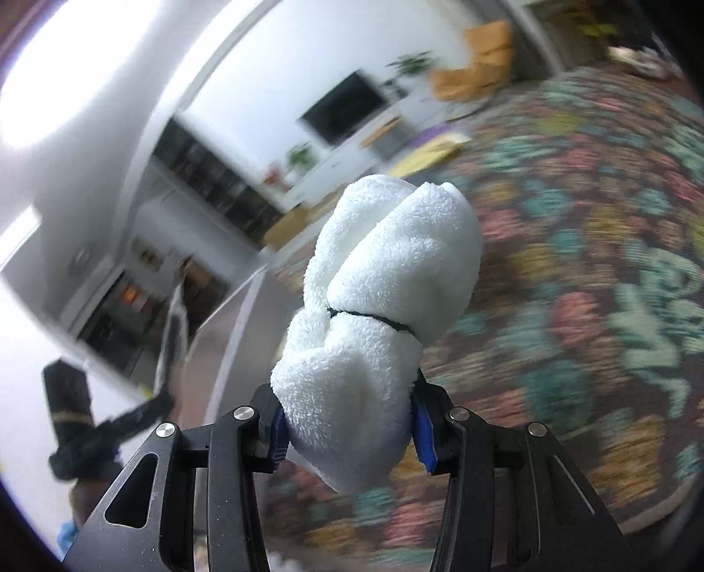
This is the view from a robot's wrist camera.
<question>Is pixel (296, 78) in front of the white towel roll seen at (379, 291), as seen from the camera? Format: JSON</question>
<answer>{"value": false}</answer>
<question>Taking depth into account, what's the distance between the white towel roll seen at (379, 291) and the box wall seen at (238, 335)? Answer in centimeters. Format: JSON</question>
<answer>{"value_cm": 36.3}</answer>
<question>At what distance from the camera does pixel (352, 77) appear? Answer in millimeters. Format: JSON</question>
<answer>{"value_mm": 2081}</answer>
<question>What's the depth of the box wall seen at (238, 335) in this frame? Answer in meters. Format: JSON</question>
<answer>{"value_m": 0.400}</answer>
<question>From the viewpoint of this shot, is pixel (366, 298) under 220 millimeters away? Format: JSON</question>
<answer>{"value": true}</answer>
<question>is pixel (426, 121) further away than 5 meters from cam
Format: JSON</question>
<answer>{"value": false}</answer>
